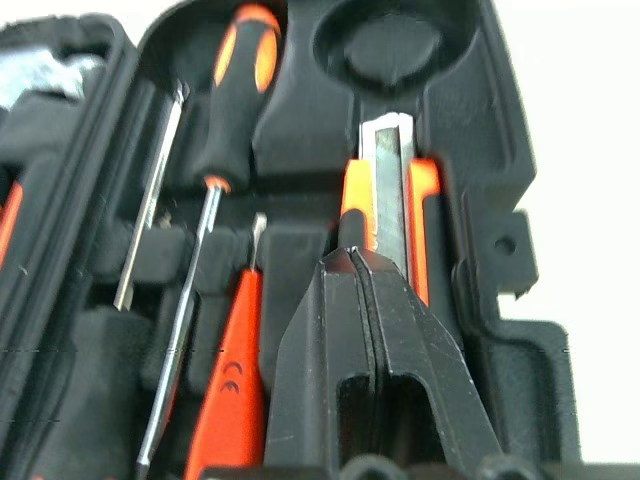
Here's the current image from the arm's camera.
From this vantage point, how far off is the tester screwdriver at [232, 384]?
~4.2 inches
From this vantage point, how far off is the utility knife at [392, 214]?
~4.7 inches
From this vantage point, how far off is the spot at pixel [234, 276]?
~4.8 inches
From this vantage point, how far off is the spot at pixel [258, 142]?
~5.5 inches
